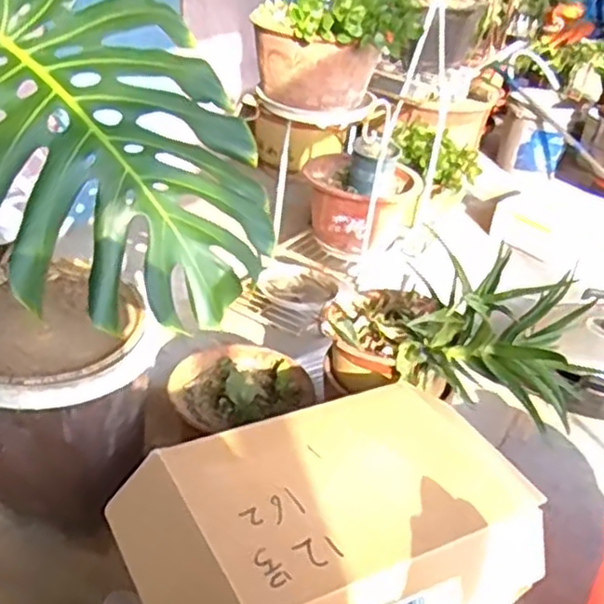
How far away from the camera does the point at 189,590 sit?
67.3cm

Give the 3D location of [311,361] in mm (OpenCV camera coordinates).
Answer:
(17, 110, 1324)

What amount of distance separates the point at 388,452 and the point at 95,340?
454mm

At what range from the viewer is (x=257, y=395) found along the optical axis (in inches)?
44.43

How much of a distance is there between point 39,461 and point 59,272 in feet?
0.941

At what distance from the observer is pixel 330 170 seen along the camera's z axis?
1803 mm

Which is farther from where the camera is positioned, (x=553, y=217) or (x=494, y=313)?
(x=553, y=217)

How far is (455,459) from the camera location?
32.76 inches

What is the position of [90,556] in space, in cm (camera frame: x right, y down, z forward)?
(-30.2, 36.4, 101.7)

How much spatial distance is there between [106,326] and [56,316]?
1.326 ft

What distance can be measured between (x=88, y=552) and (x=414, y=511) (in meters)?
0.523

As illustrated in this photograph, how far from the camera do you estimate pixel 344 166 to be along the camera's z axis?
1796 mm

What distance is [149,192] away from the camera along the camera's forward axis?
28.91 inches

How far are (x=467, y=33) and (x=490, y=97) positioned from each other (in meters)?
0.556

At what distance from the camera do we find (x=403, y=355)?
101.4 centimetres

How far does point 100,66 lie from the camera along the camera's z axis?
2.468ft

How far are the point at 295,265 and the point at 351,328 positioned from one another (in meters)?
0.623

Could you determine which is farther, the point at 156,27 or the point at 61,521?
the point at 61,521

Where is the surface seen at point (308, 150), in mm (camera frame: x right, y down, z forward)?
(19, -441, 2094)

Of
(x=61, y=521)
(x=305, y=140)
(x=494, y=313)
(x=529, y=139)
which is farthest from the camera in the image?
(x=529, y=139)

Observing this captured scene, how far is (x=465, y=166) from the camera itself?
183.6 cm

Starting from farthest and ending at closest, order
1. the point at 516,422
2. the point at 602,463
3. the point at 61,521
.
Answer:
the point at 516,422
the point at 602,463
the point at 61,521

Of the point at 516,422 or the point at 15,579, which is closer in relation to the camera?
the point at 15,579
